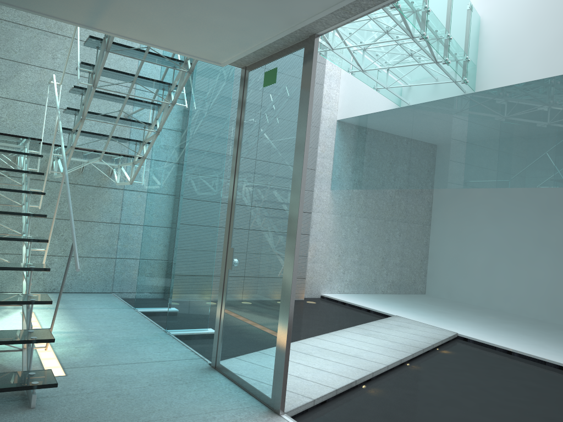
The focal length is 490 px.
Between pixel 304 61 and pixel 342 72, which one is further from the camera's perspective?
pixel 342 72

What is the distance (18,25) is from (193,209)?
3091mm

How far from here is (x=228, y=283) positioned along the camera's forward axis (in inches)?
126

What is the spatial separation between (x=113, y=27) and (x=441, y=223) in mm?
6938

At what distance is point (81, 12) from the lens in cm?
257

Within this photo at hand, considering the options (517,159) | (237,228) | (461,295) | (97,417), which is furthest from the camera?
(461,295)

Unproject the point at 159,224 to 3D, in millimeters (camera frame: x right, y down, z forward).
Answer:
(-1134, 281, 4515)

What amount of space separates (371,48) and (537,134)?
1.88 meters

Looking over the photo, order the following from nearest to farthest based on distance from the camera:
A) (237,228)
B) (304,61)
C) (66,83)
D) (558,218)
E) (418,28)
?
(304,61) < (237,228) < (418,28) < (66,83) < (558,218)

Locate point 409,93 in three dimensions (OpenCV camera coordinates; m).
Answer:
(1.64, -1.29, 6.24)

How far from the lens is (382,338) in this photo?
4.64 meters

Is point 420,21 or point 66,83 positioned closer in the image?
point 420,21

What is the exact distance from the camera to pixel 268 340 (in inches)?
107

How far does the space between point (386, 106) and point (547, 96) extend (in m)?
2.20

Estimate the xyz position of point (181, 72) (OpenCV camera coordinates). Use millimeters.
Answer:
(-815, -996, 3981)

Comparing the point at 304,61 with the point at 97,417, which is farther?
the point at 304,61

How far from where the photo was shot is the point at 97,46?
378 centimetres

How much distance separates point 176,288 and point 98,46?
201 cm

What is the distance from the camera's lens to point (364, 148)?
22.5 feet

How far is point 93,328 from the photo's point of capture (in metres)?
3.95

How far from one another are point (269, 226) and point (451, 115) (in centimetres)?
364

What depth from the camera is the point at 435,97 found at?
5.87m

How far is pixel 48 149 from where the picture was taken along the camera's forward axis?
4.86 m
